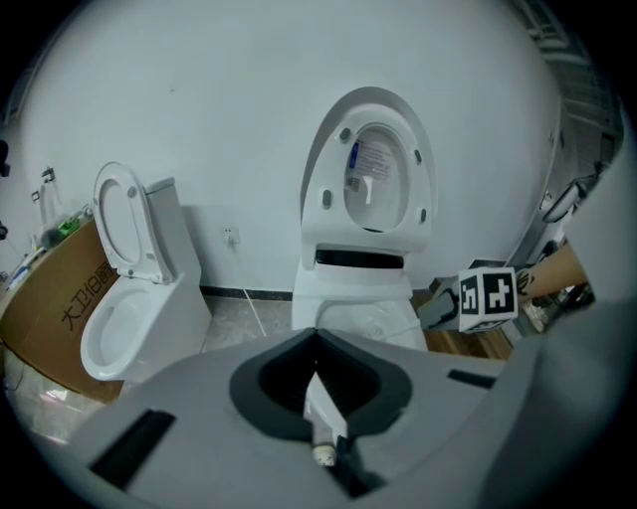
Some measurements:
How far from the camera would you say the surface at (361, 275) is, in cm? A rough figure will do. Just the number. 44
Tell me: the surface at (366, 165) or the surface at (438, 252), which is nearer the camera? surface at (366, 165)
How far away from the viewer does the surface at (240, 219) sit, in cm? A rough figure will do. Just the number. 56
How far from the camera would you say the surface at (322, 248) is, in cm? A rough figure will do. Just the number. 43
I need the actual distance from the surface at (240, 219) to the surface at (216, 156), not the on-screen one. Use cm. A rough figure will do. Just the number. 25
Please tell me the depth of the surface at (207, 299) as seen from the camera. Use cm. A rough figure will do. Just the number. 78
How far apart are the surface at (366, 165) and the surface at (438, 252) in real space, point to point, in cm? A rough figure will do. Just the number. 74
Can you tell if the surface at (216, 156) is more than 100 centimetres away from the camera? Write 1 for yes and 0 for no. 0
